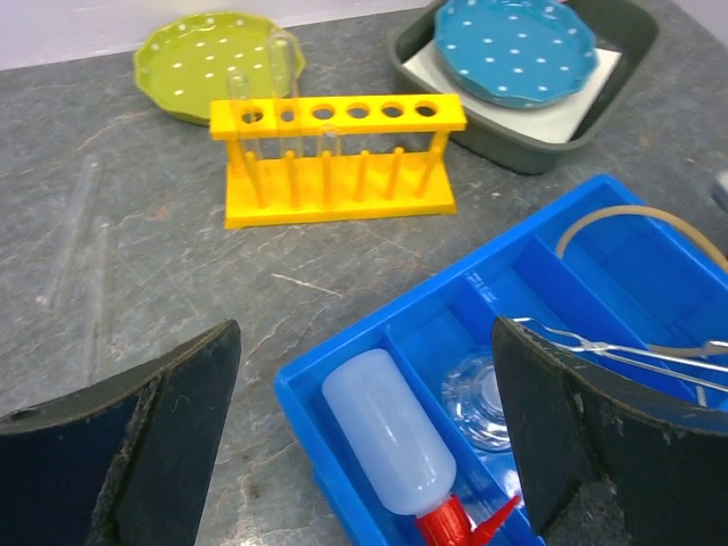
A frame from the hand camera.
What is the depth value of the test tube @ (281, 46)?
56.8 cm.

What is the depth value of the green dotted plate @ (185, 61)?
53.8 cm.

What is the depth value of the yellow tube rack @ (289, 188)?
41.7 cm.

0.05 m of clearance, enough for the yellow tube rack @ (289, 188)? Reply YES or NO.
NO.

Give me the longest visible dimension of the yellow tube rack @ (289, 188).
20.5 cm.

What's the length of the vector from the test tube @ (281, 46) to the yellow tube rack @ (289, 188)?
26.4 cm.

